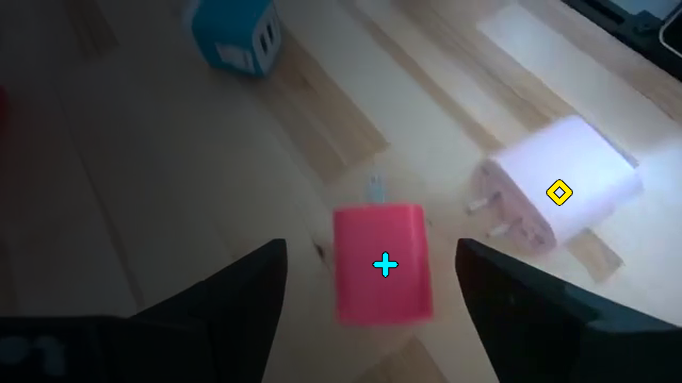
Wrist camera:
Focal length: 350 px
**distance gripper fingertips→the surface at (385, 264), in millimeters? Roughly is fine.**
4 mm

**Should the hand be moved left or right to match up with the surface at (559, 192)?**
Right

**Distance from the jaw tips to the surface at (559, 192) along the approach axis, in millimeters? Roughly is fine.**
22 mm

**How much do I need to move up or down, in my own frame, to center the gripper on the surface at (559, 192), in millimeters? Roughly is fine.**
Up: 14 mm

